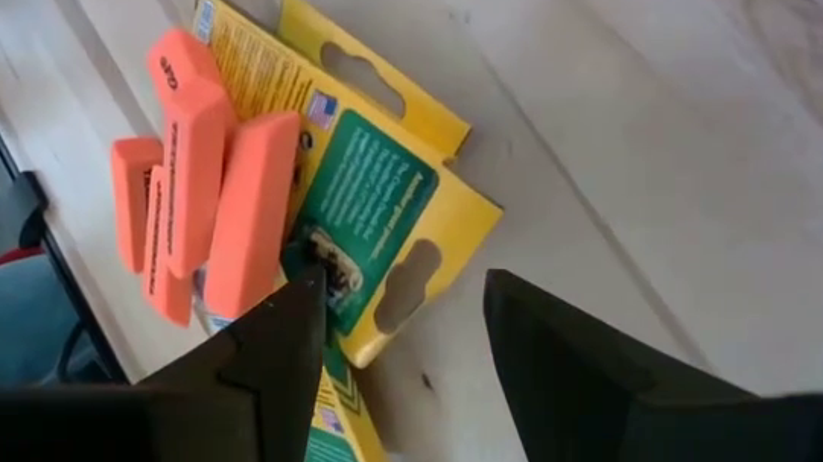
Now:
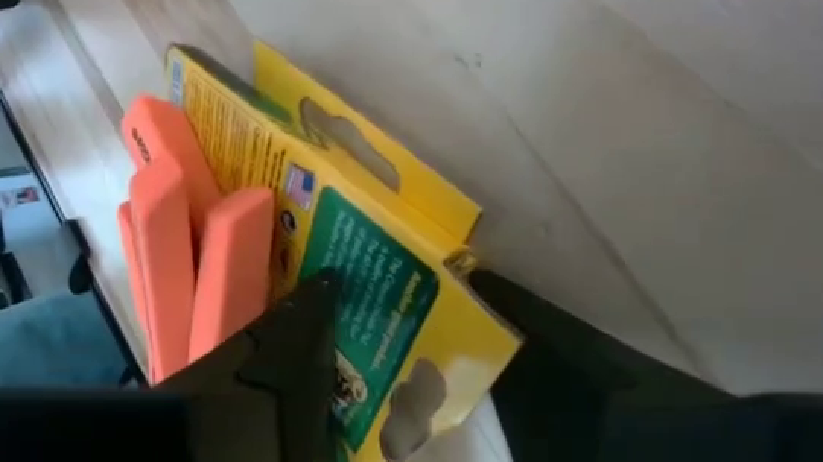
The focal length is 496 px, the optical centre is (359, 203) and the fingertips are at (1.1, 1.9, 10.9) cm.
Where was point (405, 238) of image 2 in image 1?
[412, 145]
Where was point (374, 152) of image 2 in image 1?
[385, 85]
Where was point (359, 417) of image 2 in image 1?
[353, 304]
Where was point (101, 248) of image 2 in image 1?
[60, 201]
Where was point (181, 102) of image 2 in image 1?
[208, 40]
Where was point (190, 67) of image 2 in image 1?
[222, 9]
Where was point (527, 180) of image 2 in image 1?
[497, 107]
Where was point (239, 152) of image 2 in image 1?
[264, 84]
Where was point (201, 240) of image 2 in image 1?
[231, 152]
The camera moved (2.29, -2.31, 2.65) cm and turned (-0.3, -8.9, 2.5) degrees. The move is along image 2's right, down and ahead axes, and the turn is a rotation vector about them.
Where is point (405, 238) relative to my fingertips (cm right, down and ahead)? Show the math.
In image 1: (412, 145)
Lens distortion: small
With the camera's turn undone = (412, 145) rotated by (0.3, 8.9, -2.5) degrees = (489, 137)
Disparity in y = 137 − 238 = -101 px
Pixels from centre = 137 − 203 = -66 px
Depth = (focal length × move down − pixels from centre × move ahead) ÷ disparity = (496 × (-2.31) − (-66) × 2.65) ÷ (-101) = (-1145.76 − (-174.9)) ÷ (-101) = -970.86 ÷ (-101) = 9.6 cm
Right of the camera = (x − centre x) × depth ÷ focal length = (405 − 359) × 9.6 ÷ 496 = 0.9 cm
Down from the camera = (y − centre y) × depth ÷ focal length = (238 − 203) × 9.6 ÷ 496 = 0.7 cm
Offset = (right, down, depth) − fingertips = (0.9, 0.7, 9.6) − (1.1, 1.9, 10.9) = (-0.2, -1.2, -1.3) cm
Between the fingers? maybe
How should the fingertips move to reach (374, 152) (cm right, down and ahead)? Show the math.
In image 1: (385, 85)
Lens distortion: small
With the camera's turn undone = (385, 85) rotated by (0.3, 8.9, -2.5) degrees = (458, 77)
Disparity in x = 458 − 374 = 84 px
Pixels from centre = 458 − 359 = 99 px
Depth = (focal length × move right − pixels from centre × move ahead) ÷ disparity = (496 × 2.29 − 99 × 2.65) ÷ 84 = (1135.84 − 262.35) ÷ 84 = 873.49 ÷ 84 = 10.4 cm
Right of the camera = (x − centre x) × depth ÷ focal length = (374 − 359) × 10.4 ÷ 496 = 0.3 cm
Down from the camera = (y − centre y) × depth ÷ focal length = (152 − 203) × 10.4 ÷ 496 = -1.1 cm
Offset = (right, down, depth) − fingertips = (0.3, -1.1, 10.4) − (1.1, 1.9, 10.9) = (-0.8, -3.0, -0.5) cm
Between the fingers? no
